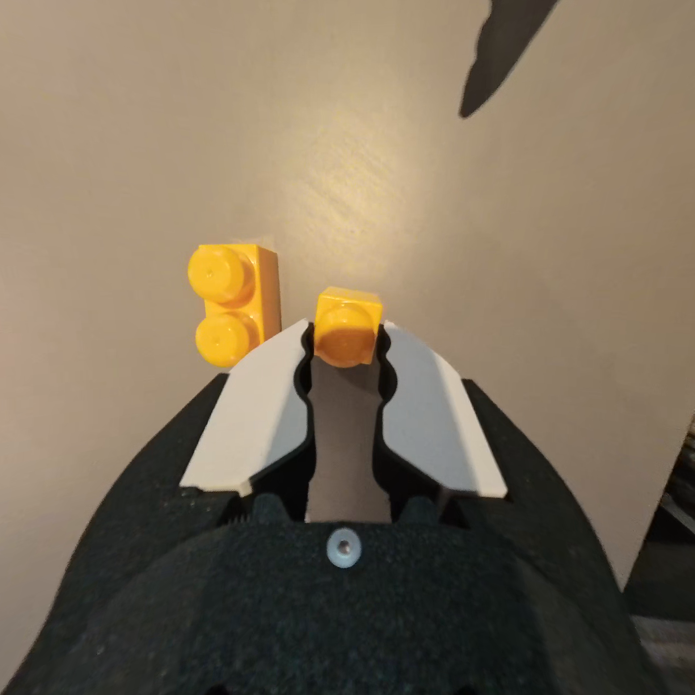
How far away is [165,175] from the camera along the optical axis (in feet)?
0.585

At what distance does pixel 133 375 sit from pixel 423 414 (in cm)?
21.3

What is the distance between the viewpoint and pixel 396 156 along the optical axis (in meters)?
0.172

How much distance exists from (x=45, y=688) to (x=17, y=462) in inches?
11.31

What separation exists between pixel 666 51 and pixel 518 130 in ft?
0.268

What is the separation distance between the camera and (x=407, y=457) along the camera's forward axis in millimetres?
69

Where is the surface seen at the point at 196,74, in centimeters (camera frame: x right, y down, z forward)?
(-8.6, -15.6, 16.6)

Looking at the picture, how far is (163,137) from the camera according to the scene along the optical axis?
174 mm

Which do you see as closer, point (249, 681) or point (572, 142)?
point (249, 681)

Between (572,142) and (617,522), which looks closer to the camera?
(572,142)

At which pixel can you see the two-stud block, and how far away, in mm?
[233, 300], 144 mm

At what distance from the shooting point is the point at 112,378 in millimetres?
207

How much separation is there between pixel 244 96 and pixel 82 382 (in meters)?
0.218

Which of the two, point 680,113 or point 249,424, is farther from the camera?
point 680,113

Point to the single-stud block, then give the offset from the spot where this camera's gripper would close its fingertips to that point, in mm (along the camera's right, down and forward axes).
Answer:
(346,326), offset (0, 1, -20)

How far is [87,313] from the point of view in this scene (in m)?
0.198

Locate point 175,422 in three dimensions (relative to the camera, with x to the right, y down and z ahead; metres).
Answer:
(-0.045, 0.020, 0.076)

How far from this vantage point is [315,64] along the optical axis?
16.3cm

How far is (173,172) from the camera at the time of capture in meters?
0.178
